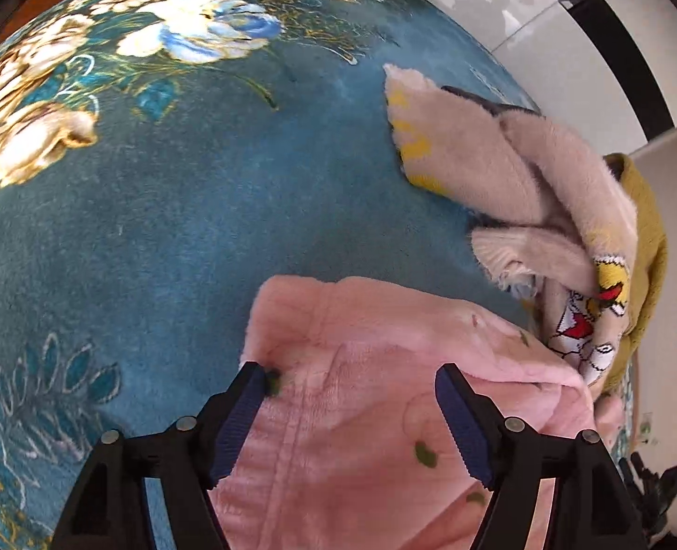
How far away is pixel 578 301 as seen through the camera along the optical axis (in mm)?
231

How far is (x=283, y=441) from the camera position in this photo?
0.11 meters

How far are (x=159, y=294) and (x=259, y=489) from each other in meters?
0.10

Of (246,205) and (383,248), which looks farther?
(383,248)

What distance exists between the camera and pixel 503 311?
23.8 cm

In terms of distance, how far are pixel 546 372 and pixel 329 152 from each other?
0.23m

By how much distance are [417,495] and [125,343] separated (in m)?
0.16

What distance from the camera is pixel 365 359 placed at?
0.13m

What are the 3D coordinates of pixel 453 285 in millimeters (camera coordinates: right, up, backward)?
(89, -8, -212)

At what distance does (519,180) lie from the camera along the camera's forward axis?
193mm

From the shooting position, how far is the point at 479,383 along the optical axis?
0.509 feet

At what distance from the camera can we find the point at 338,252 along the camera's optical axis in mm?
172

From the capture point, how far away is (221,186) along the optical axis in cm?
15.0

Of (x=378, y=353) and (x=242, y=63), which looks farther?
(x=242, y=63)

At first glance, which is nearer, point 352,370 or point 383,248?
point 352,370

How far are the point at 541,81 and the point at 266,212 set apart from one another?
67.09 inches

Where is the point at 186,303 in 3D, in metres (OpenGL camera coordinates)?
(-0.072, -0.013, -0.122)

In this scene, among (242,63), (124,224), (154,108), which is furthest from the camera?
(242,63)

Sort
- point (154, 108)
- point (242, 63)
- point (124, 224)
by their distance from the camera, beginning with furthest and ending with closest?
point (242, 63), point (154, 108), point (124, 224)

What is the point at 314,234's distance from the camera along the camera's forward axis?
16.8 centimetres

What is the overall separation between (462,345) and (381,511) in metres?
0.10

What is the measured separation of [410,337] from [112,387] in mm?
146

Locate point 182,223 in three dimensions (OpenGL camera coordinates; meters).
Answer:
(-0.082, 0.028, -0.134)
